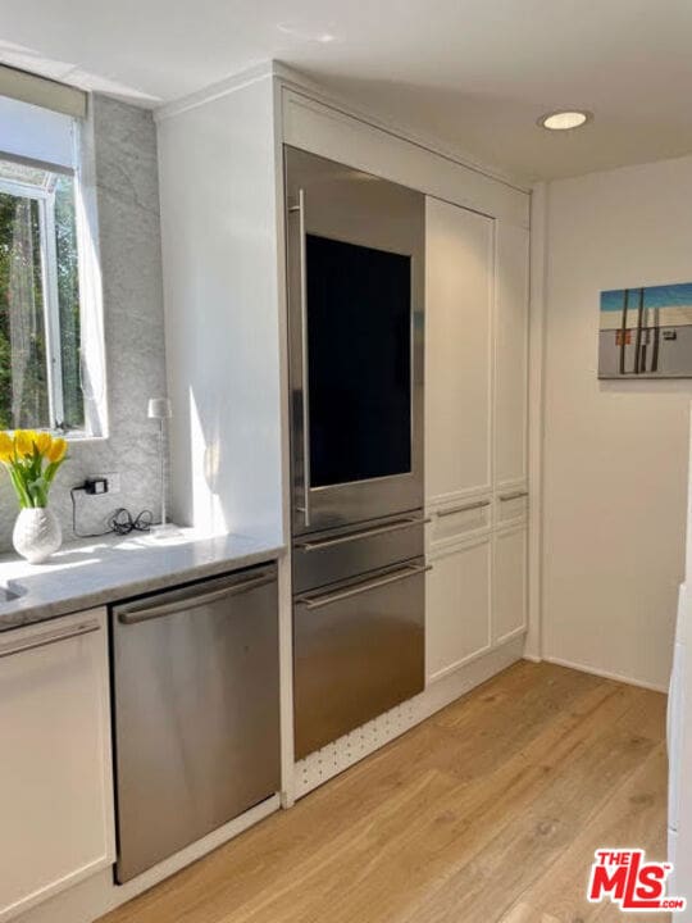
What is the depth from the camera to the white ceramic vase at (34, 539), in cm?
212.7
